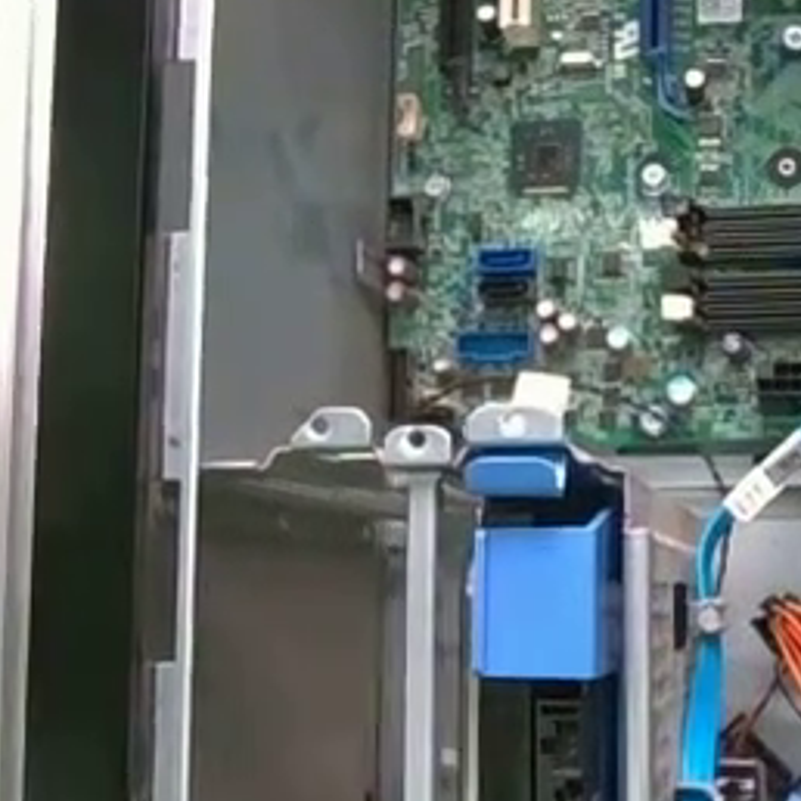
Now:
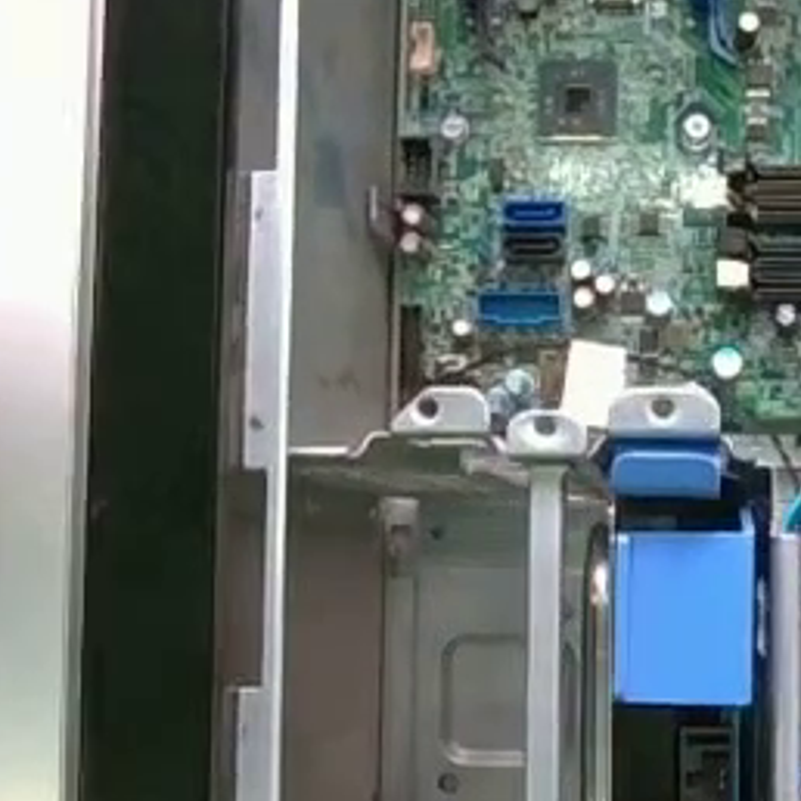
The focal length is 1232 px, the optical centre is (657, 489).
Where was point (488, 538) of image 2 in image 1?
hidden
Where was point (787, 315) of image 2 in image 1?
[732, 343]
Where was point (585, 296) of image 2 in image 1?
[550, 333]
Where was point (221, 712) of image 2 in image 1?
[140, 694]
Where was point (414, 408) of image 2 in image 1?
[308, 426]
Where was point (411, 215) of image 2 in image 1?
[395, 266]
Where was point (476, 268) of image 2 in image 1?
[458, 312]
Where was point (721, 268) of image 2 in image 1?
[666, 302]
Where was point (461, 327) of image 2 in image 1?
[441, 365]
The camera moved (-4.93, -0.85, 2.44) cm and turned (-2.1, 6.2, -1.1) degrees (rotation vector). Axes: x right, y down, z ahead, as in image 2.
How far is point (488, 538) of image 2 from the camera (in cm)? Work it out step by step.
In image 1: hidden, so can't triangulate
Estimated depth ~ 34.6 cm
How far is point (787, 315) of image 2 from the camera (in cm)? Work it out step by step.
In image 1: (732, 343)
Lens distortion: small
Corrected for the turn = (732, 343) rotated by (2.1, -6.2, 1.1) degrees = (602, 297)
Disparity in x = 602 - 787 = -185 px
Pixels from centre = 602 - 657 = -55 px
Depth = (focal length * move right - pixels from centre * move ahead) / disparity = (1232 * (-4.93) - (-55) * 2.44) / (-185) = (-6073.76 - (-134.2)) / (-185) = -5939.56 / (-185) = 32.1 cm
